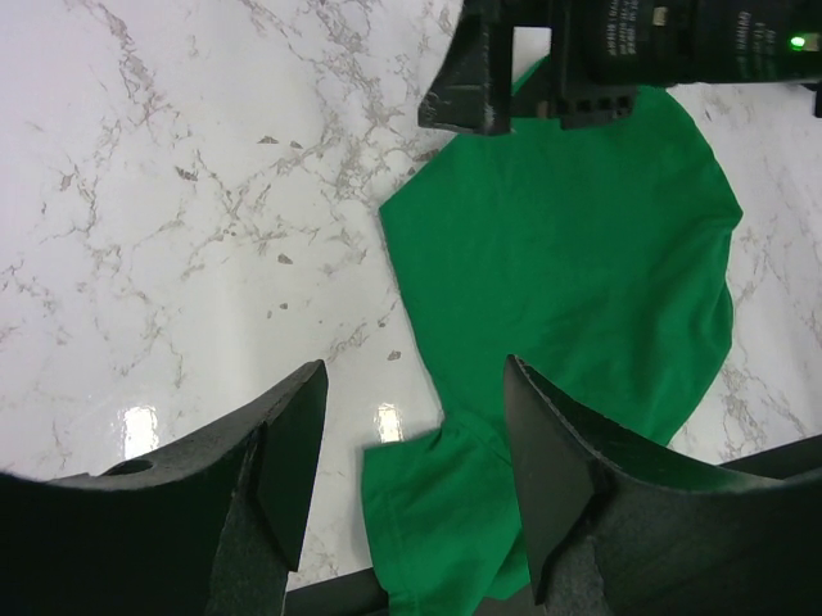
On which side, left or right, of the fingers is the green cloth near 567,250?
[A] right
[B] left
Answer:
A
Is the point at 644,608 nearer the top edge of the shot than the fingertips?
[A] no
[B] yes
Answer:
A
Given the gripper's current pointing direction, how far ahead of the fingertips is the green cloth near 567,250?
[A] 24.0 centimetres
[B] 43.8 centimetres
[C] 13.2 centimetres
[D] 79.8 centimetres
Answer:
A
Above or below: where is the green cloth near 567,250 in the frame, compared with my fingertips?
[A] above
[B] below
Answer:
A
